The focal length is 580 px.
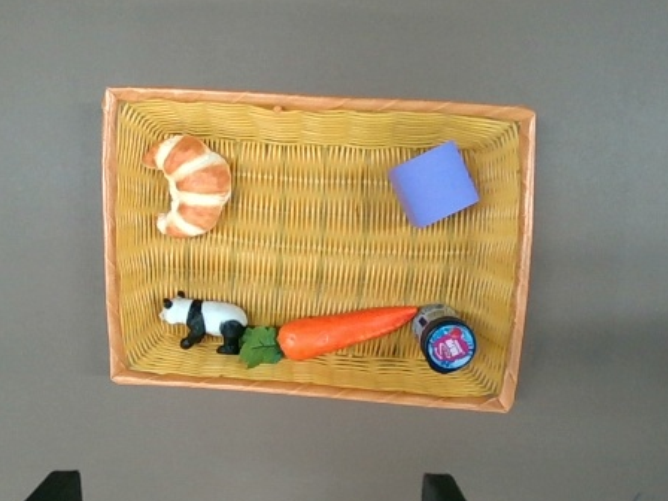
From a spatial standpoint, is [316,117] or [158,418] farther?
[158,418]

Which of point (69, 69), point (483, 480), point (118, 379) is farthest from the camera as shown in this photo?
point (483, 480)

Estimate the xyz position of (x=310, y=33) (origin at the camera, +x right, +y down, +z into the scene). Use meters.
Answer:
(-0.024, -0.215, 0.588)

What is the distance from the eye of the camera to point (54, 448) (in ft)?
2.018

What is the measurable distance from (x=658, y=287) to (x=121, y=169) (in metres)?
0.550

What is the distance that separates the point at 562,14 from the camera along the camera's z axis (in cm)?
59.0

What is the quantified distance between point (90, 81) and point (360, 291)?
1.158 ft

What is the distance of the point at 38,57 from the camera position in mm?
584

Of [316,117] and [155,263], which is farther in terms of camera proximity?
[155,263]

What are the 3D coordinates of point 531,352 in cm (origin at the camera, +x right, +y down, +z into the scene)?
(20.6, 10.8, 61.5)

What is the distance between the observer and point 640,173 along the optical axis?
1.977 ft

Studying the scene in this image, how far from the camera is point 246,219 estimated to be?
596 millimetres

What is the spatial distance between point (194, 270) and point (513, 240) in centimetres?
31.7

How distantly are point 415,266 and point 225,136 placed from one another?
0.233 metres

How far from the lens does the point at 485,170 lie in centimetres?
57.8

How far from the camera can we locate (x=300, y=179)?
59.6 centimetres

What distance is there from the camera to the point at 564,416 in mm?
621
